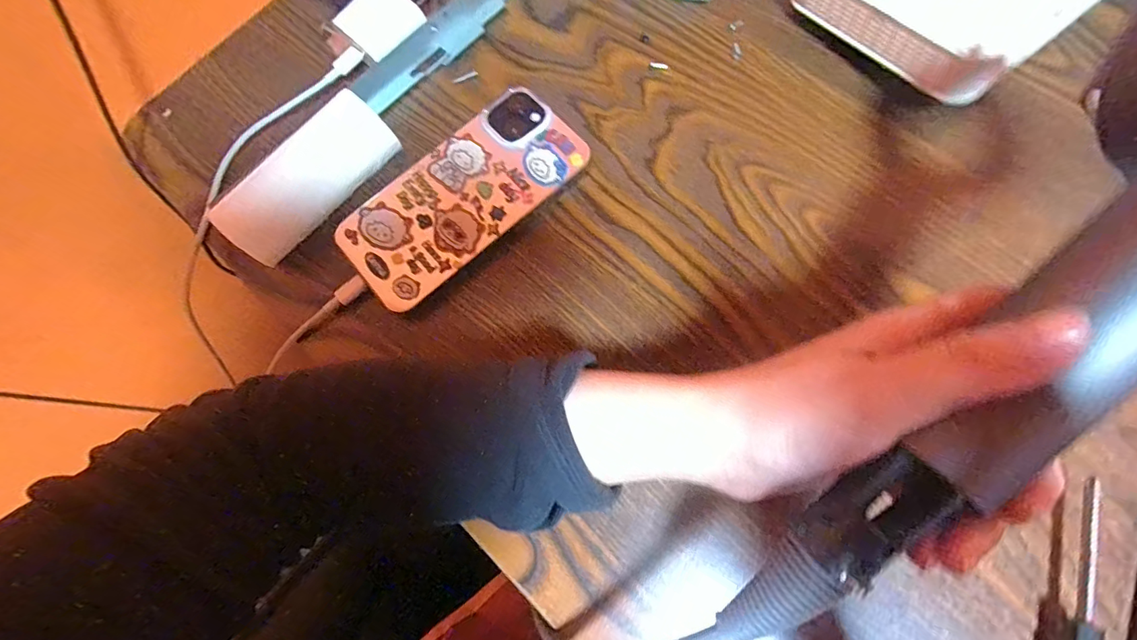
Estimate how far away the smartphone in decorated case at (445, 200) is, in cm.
27.3
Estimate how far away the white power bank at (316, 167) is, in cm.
26.6
